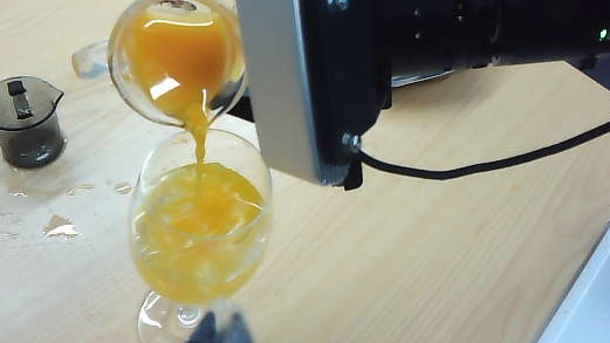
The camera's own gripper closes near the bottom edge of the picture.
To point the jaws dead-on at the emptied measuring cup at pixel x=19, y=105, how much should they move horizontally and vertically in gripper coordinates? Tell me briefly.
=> Move 0.216 meters to the left and 0.135 meters down.
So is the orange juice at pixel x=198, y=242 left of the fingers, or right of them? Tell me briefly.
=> That's left.
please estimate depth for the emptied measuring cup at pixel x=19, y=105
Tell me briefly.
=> I'd say 0.469 meters.
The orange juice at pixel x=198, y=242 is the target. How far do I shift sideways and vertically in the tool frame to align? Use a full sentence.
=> It's 0.029 meters to the left and 0.102 meters down in the gripper's frame.
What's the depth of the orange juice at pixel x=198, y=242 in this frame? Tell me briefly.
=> Depth: 0.265 meters.
